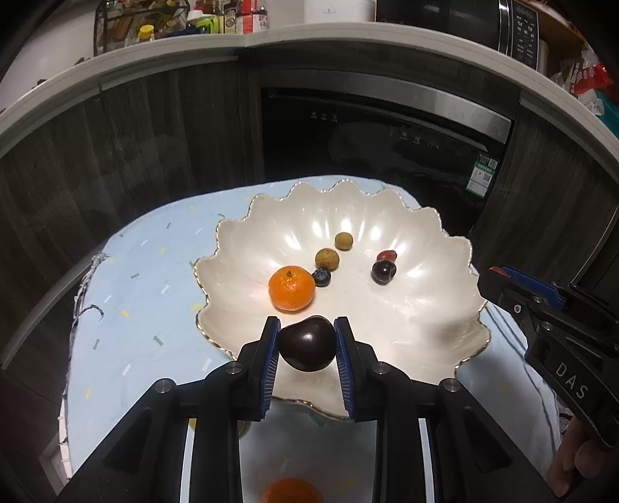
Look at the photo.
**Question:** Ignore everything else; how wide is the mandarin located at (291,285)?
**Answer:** Around 46 mm.

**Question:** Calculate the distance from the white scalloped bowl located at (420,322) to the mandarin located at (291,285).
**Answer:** Around 142 mm.

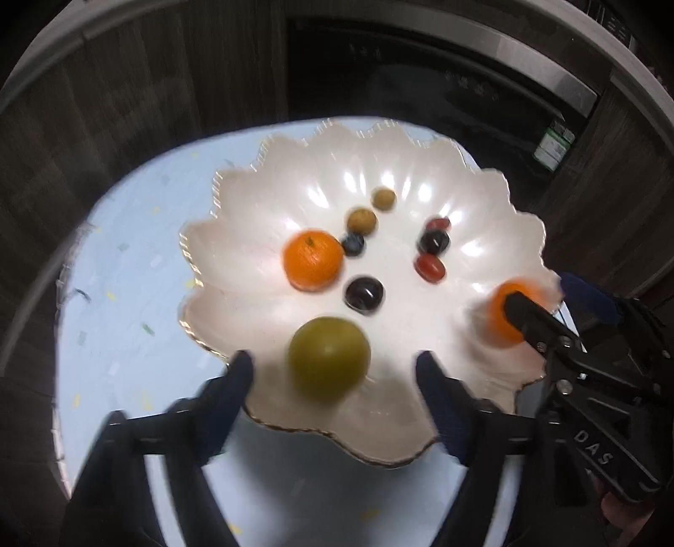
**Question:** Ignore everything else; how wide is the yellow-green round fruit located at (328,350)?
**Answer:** Around 46 mm.

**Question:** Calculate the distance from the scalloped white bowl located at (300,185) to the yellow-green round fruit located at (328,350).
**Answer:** Around 169 mm.

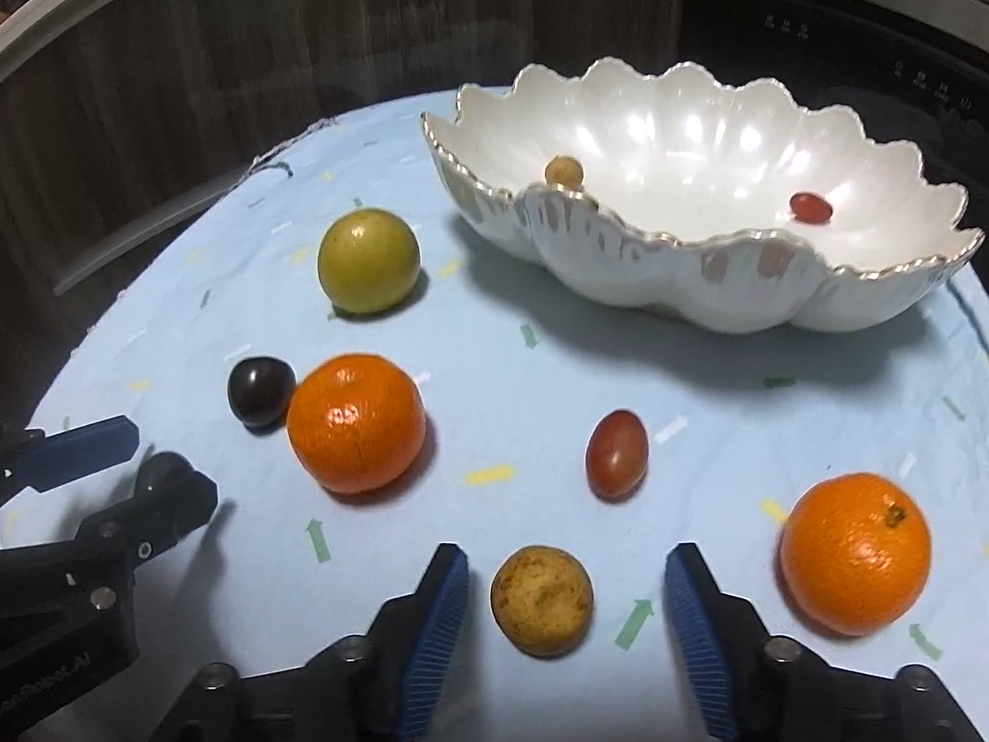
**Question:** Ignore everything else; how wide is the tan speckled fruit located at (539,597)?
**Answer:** Around 26 mm.

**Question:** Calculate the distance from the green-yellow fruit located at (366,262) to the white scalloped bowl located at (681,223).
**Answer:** Around 165 mm.

